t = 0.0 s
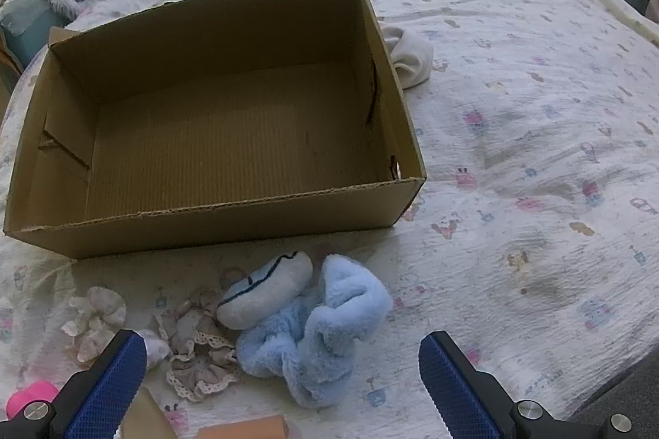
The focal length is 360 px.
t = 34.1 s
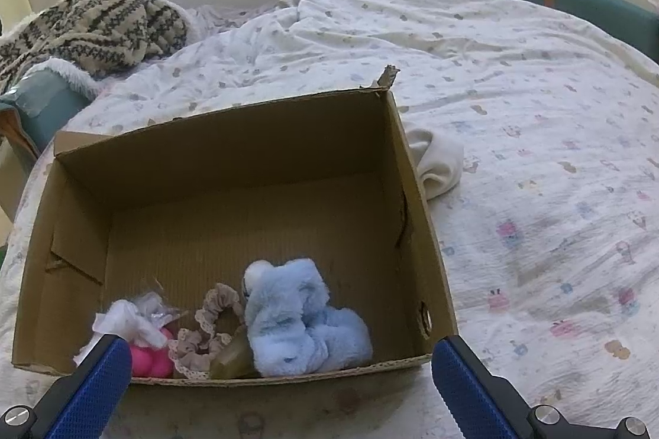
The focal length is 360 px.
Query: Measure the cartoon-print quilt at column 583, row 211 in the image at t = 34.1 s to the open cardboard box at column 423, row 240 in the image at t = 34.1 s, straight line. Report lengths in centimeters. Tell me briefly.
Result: The distance is about 24.2 cm.
